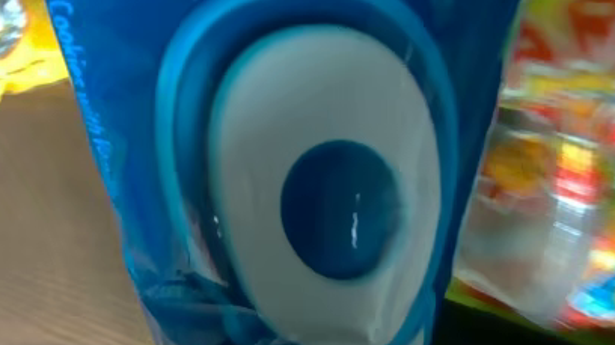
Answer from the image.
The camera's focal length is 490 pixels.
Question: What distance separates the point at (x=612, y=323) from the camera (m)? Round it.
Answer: 0.18

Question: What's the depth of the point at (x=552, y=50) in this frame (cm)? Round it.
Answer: 15

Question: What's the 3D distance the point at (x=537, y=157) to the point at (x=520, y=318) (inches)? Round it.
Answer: 3

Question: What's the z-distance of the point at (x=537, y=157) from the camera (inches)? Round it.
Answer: 7

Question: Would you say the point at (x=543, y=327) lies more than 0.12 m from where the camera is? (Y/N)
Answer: Y

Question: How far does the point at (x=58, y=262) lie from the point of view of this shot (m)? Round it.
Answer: 0.32

